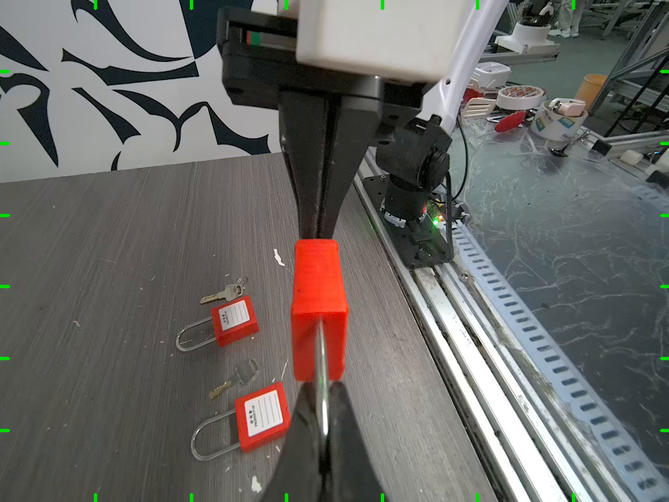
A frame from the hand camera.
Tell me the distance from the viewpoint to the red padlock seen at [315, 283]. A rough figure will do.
11 cm
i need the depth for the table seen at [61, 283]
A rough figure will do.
36 cm
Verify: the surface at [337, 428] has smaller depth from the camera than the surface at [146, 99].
Yes
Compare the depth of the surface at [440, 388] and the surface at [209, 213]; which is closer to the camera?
The surface at [440, 388]
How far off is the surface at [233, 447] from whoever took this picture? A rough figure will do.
25 cm
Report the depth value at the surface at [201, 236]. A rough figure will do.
42 cm
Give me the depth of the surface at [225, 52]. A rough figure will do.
11 cm
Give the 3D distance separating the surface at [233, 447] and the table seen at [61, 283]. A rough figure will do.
32 cm
